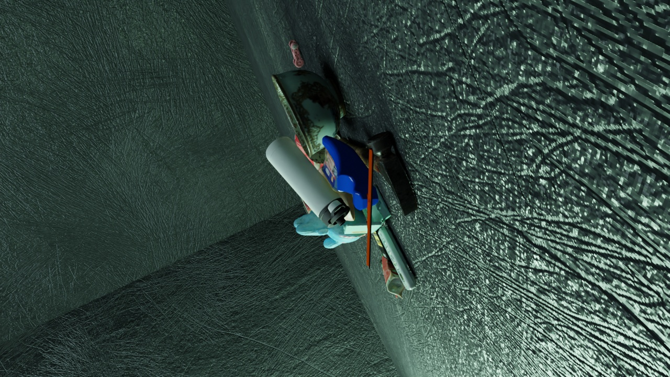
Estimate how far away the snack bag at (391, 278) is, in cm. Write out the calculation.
Edge pixels: (381, 257), (401, 297)
Actual size across the view ≈ 10.7 cm
Apparent size = sqrt((401 - 381)^2 + (297 - 257)^2) = 45 px
Focal length ≈ 480 px
Distance from the camera = focal length * actual size / apparent size = 480 * 10.7 / 45 = 114.1 cm
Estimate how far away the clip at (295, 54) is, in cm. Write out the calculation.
Edge pixels: (290, 40), (300, 67)
Actual size across the view ≈ 6.2 cm
Apparent size = sqrt((300 - 290)^2 + (67 - 40)^2) = 29 px
Distance from the camera = focal length * actual size / apparent size = 480 * 6.2 / 29 = 102.6 cm
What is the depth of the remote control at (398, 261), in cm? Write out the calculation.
Edge pixels: (380, 227), (413, 288)
Actual size across the view ≈ 13.8 cm
Apparent size = sqrt((413 - 380)^2 + (288 - 227)^2) = 69 px
Distance from the camera = focal length * actual size / apparent size = 480 * 13.8 / 69 = 96.0 cm
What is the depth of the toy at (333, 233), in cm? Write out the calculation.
Edge pixels: (295, 219), (353, 241)
Actual size across the view ≈ 15.4 cm
Apparent size = sqrt((353 - 295)^2 + (241 - 219)^2) = 62 px
Distance from the camera = focal length * actual size / apparent size = 480 * 15.4 / 62 = 119.2 cm
